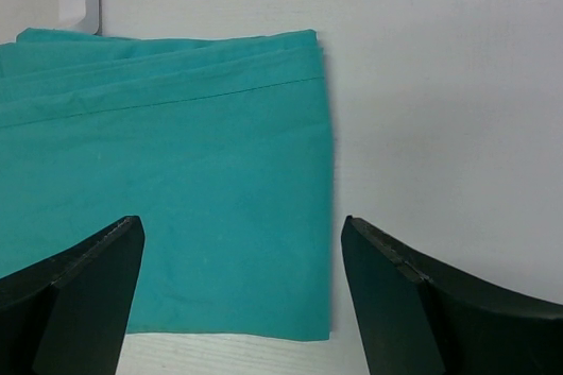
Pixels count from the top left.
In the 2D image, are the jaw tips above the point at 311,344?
yes
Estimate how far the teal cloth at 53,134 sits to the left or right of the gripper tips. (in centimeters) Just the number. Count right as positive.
-15.7
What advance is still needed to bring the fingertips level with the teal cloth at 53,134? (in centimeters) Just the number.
16.7
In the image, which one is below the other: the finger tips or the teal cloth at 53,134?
the finger tips
